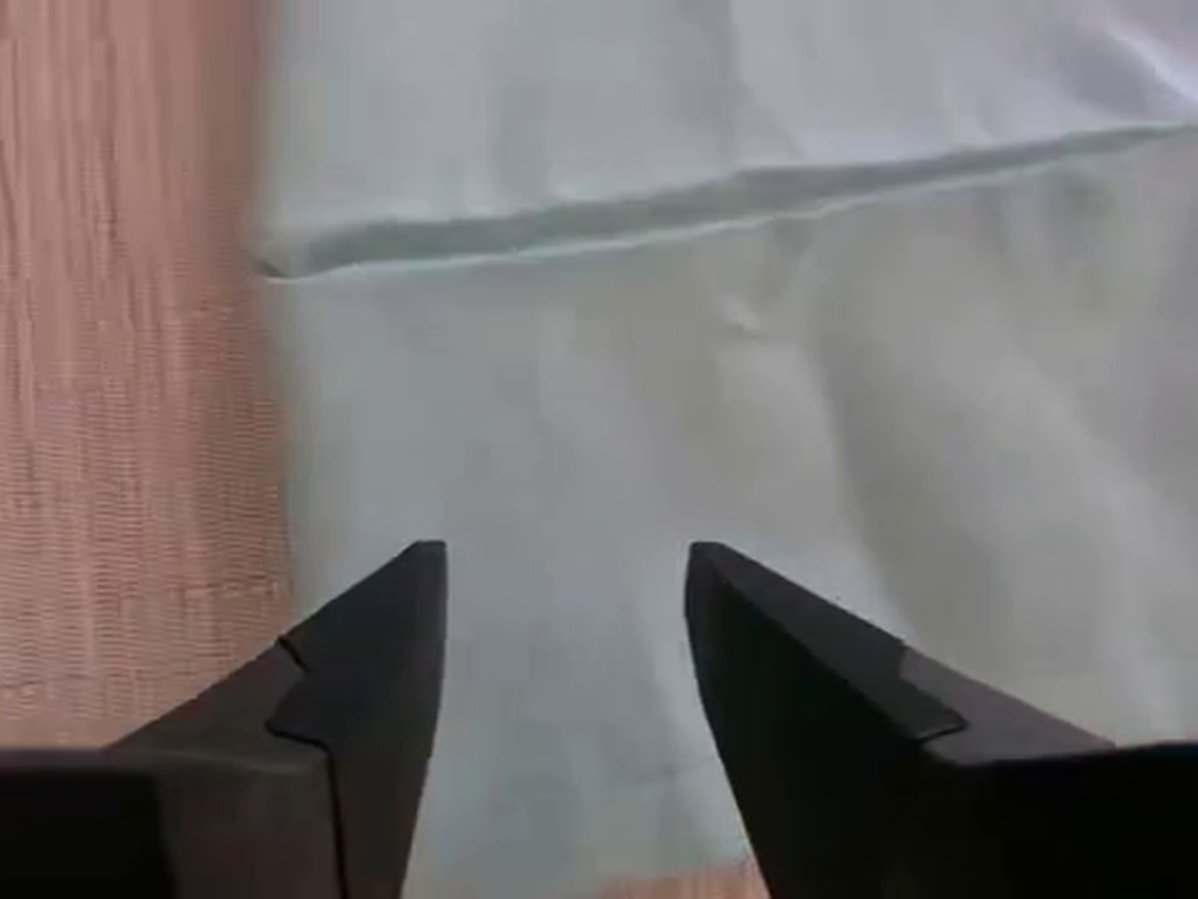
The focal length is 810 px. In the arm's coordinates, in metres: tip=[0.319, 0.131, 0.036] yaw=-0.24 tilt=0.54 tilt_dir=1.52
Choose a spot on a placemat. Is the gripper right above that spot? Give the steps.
Placemat: at (43, 375)
Where the gripper would land: (600, 591)
Offset right in the image ≈ -0.109 m
Offset up in the image ≈ 0.042 m
Image right, in the arm's axes = (cos(yaw), sin(yaw)) = (cos(-0.24), sin(-0.24)) = (0.971, -0.238)
Image up, in the arm's axes = (-sin(yaw), cos(yaw)) = (0.238, 0.971)
Move = offset right × image right + offset up × image up = -0.109 × (0.971, -0.238) + 0.042 × (0.238, 0.971) = (-0.096, 0.067) m
Goal = tip + move = (0.319, 0.131) + (-0.096, 0.067) = (0.223, 0.198) m
Distance to move = √((-0.096)² + 0.067²) = 0.117 m
Lined up (within 0.02 m)? 0.117 ≥ 0.02, so no
